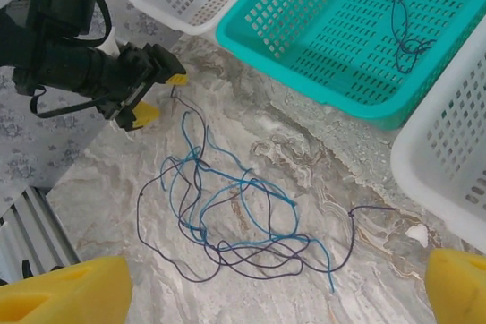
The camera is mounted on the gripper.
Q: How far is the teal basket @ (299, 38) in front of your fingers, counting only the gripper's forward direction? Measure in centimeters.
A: 43.9
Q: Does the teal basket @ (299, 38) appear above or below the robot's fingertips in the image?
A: above
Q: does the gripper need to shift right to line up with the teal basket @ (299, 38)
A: yes
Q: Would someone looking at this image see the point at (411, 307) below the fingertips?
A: yes
